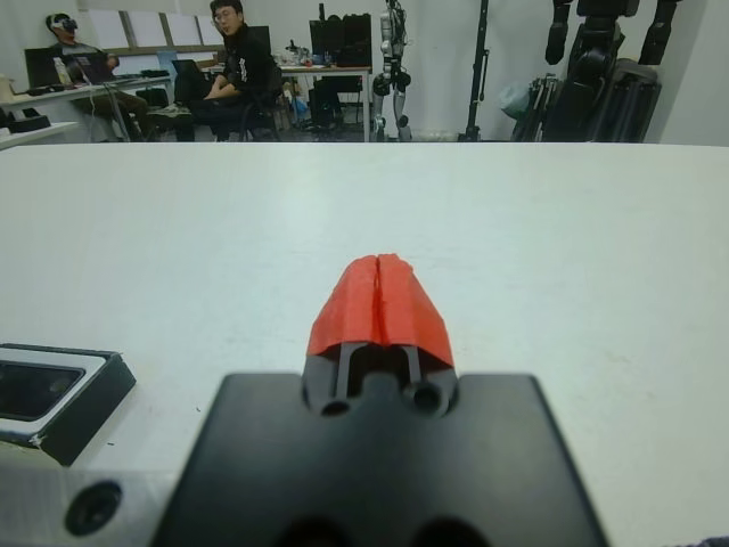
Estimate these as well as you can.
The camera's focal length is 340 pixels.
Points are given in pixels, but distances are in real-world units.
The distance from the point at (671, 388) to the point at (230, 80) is 245.0 cm.
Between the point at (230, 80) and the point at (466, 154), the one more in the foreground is the point at (466, 154).
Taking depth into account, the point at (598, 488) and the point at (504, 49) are 278.6 cm apart.
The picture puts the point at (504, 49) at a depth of 221.1 cm.
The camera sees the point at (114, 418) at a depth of 14.7 cm.
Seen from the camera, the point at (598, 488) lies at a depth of 12.0 cm.
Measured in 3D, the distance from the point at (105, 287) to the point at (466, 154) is 48.0 cm.
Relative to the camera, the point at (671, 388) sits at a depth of 15.5 cm.
